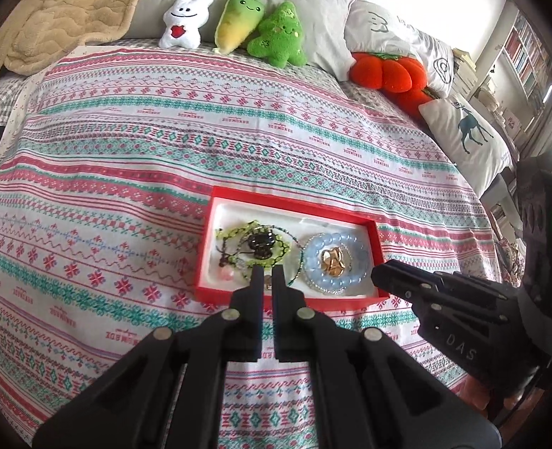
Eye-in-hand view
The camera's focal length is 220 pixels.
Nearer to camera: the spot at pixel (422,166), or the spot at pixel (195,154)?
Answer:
spot at pixel (195,154)
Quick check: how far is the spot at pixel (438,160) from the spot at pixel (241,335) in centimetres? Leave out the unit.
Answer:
53.6
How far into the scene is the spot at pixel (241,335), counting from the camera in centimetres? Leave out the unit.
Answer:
7.0
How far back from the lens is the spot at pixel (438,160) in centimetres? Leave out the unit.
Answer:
38.7
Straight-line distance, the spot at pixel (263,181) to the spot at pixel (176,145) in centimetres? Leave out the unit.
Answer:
11.8
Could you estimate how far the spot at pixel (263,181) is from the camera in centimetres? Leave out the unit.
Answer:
25.8
